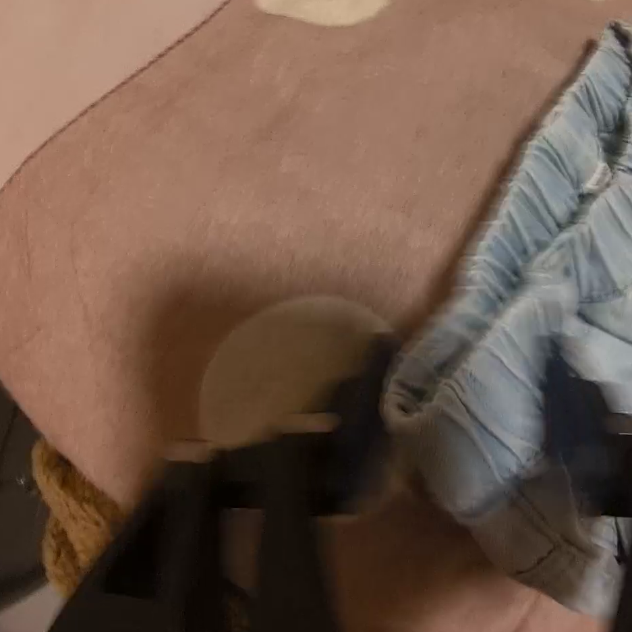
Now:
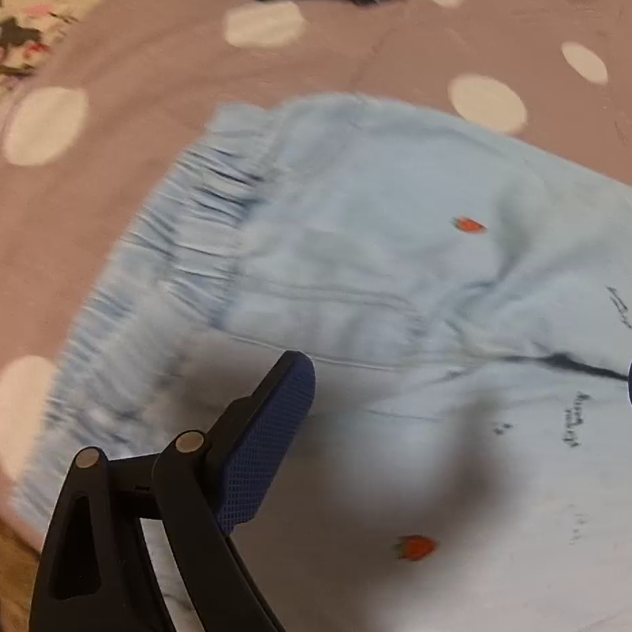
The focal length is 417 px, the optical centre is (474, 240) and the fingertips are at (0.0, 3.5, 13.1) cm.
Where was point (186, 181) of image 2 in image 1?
[621, 84]
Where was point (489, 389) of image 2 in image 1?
out of view
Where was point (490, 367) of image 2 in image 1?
out of view
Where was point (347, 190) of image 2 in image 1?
out of view
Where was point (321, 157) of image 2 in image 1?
out of view
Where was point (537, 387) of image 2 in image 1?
out of view
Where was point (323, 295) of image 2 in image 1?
out of view
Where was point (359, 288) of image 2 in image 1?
out of view
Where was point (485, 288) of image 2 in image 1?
out of view
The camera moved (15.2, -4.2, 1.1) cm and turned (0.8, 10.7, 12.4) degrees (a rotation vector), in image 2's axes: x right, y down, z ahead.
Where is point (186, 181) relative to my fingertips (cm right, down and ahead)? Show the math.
In image 1: (621, 84)
Lens distortion: too large to triangulate
Depth ≈ 16.7 cm
Right of the camera ≈ -14.1 cm
Down from the camera ≈ -2.9 cm
From the fingertips = (right, down, depth) - fingertips = (-14.1, -2.9, 16.7) - (0.0, 3.5, 13.1) = (-14.1, -6.4, 3.6) cm
Between the fingers? no
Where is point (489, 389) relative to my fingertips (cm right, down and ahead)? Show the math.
In image 1: out of view, so can't triangulate
Depth ≈ 20.3 cm
Right of the camera ≈ 0.7 cm
Down from the camera ≈ 7.6 cm
From the fingertips = (right, down, depth) - fingertips = (0.7, 7.6, 20.3) - (0.0, 3.5, 13.1) = (0.7, 4.1, 7.2) cm
Between the fingers? no
